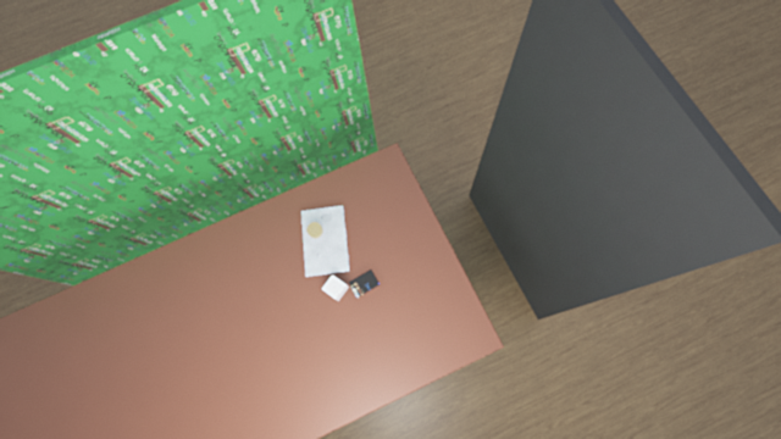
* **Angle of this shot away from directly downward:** 18 deg
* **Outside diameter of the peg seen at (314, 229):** 4cm
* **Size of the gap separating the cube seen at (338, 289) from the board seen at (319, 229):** 1cm
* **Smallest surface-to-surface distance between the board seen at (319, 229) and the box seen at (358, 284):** 2cm
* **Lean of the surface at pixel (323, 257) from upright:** 88 deg
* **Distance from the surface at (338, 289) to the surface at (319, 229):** 15cm
